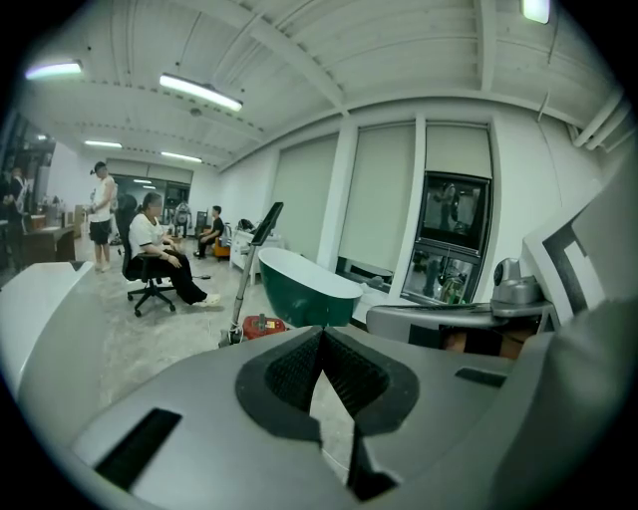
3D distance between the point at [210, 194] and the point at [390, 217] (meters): 5.44
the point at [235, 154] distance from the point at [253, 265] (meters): 3.57
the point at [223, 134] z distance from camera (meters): 2.55
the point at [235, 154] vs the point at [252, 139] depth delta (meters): 0.65
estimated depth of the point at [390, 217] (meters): 1.59
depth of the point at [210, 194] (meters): 4.22
